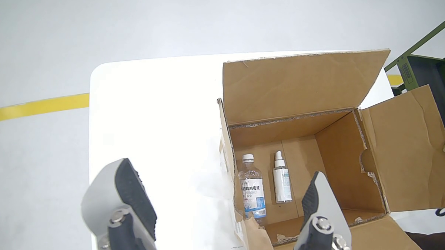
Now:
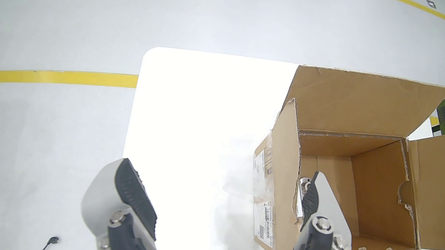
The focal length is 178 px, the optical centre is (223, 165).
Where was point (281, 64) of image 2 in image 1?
[232, 57]
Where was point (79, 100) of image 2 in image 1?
[46, 129]
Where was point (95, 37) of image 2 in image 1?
[49, 62]
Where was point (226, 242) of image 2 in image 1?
[211, 242]
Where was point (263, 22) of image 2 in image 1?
[217, 14]
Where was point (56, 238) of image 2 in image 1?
out of view
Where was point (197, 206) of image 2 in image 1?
[174, 214]
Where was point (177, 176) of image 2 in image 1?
[147, 189]
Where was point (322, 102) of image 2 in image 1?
[260, 92]
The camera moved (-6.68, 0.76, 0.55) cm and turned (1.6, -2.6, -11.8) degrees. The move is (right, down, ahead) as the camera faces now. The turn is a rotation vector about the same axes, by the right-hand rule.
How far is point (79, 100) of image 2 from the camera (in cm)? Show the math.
Same point in image 1: (46, 129)
Lens distortion: too large to triangulate
Depth ≈ 111.7 cm
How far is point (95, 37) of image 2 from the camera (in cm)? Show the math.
Same point in image 1: (49, 62)
Lens distortion: too large to triangulate
Depth ≈ 122.2 cm
